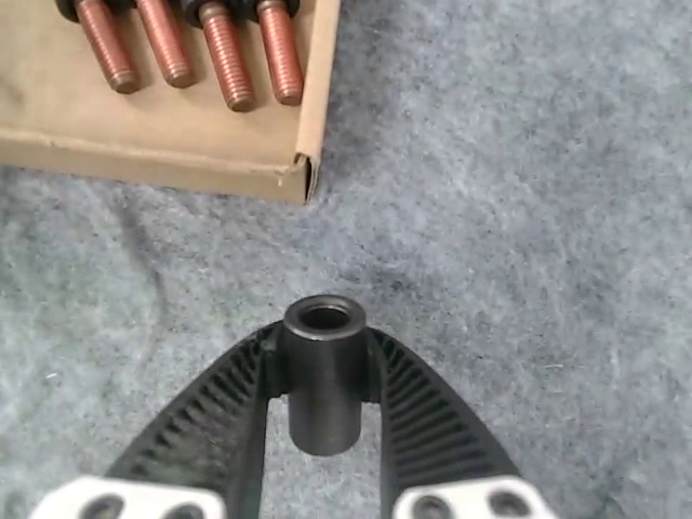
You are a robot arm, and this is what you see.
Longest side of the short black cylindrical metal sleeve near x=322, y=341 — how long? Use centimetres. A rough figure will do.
4cm.
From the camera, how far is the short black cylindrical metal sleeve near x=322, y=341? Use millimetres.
110mm.
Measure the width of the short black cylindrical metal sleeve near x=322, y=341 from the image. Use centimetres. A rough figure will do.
2cm.
